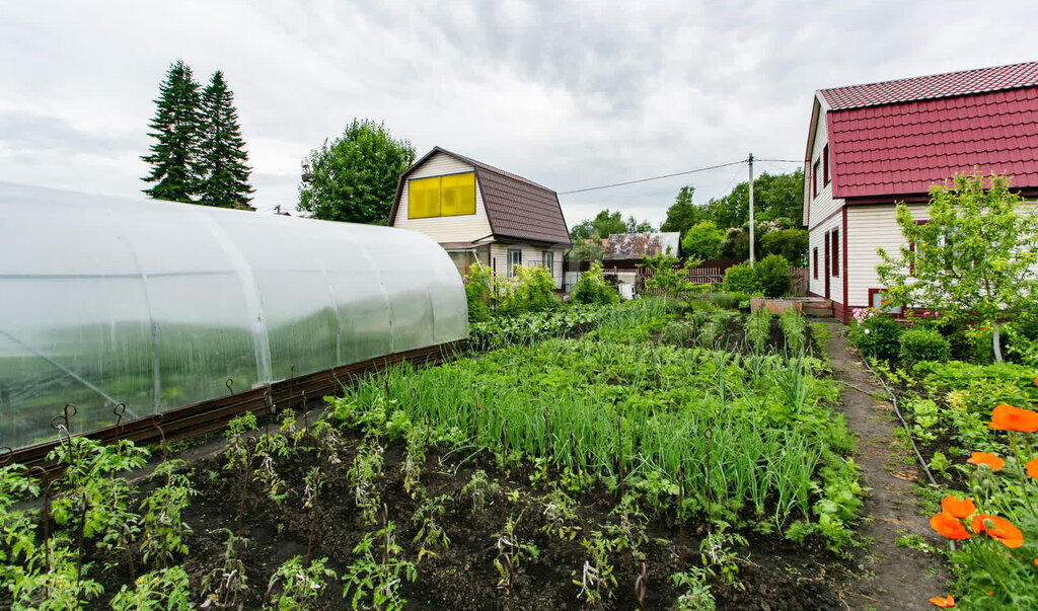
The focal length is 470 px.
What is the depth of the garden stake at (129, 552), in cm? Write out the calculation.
Edge pixels: (124, 523), (133, 587)
Actual size ≈ 31.5 cm
Size in pixels = sqrt((133 - 124)^2 + (587 - 523)^2) = 65 px
Distance from the camera = focal length * actual size / size in pixels = 470 * 31.5 / 65 = 227.8 cm
